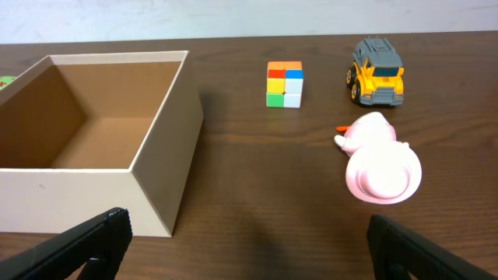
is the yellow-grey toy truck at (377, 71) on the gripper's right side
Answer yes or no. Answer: Yes
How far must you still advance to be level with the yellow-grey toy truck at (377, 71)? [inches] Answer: 10.6 inches
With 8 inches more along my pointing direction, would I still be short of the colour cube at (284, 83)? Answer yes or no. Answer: Yes
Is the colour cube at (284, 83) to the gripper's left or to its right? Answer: Right
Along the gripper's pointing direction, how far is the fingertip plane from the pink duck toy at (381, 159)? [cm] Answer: 12.8 centimetres
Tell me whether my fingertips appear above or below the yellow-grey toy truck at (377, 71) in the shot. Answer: Below
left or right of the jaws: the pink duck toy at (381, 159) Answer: Right
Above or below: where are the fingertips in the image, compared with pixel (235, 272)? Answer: Above
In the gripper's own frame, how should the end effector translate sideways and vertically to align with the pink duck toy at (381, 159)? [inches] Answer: 4.8 inches right and 1.6 inches down
